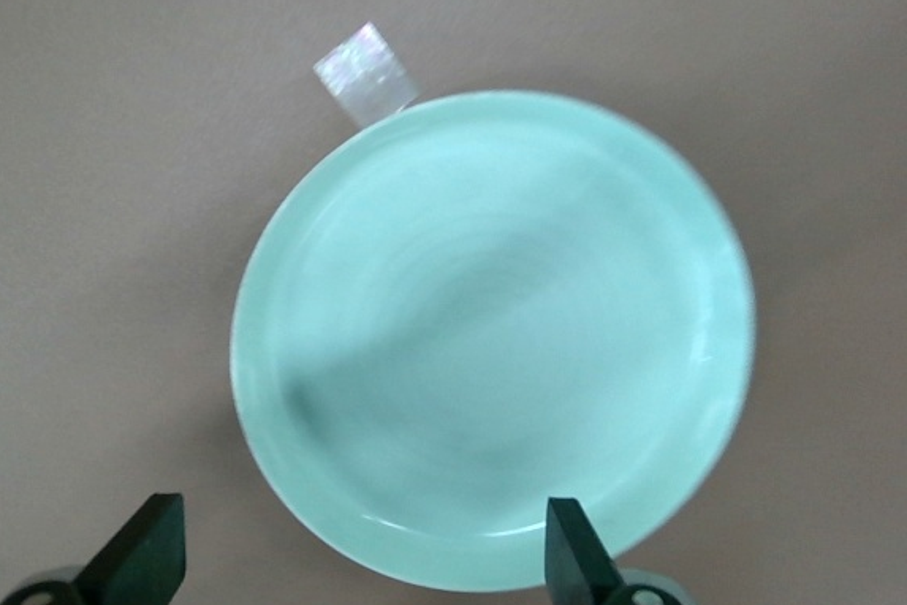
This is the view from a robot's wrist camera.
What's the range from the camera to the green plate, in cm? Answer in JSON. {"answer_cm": 22.9}
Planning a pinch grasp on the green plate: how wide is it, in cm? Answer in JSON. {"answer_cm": 19.1}
